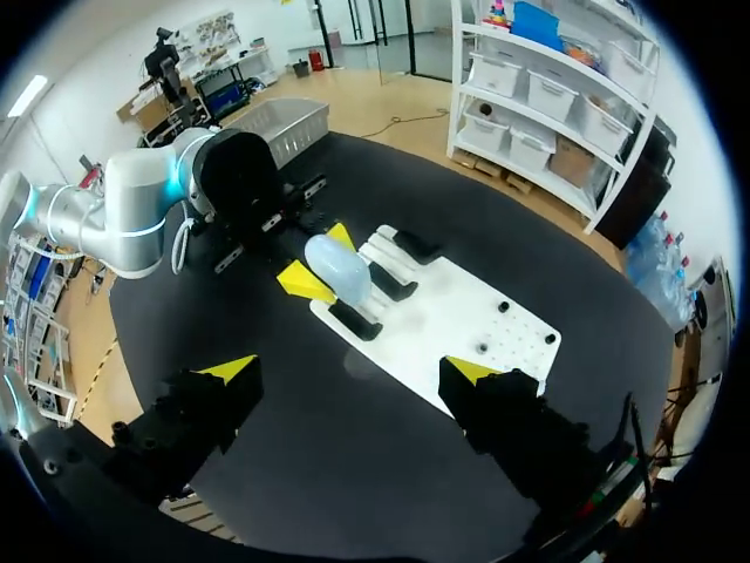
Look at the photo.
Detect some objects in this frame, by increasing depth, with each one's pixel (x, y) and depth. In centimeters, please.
white board: [451, 312]; 27.5 cm
gray plastic crate: [288, 126]; 41.0 cm
white storage bin: [532, 144]; 103.7 cm
white storage bin: [486, 133]; 120.6 cm
cardboard box: [465, 158]; 147.4 cm

